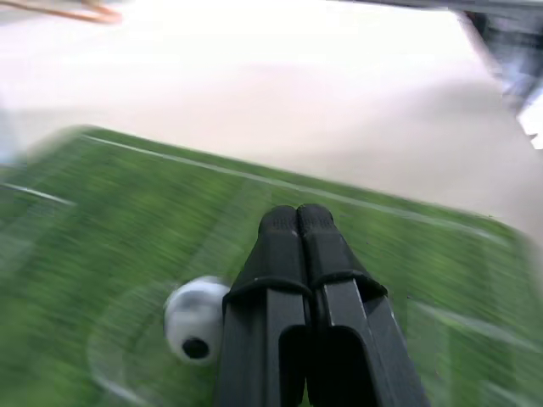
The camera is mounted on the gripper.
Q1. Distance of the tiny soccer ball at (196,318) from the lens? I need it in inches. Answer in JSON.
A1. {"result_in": 3.3}

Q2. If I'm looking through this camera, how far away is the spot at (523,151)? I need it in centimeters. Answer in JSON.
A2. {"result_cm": 21.0}

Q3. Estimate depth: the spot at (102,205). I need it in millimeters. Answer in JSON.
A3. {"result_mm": 152}

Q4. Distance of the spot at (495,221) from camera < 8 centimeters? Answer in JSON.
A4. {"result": false}

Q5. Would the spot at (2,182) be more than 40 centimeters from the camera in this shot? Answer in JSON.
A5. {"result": false}

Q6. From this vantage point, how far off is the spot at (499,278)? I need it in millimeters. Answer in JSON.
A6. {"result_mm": 124}

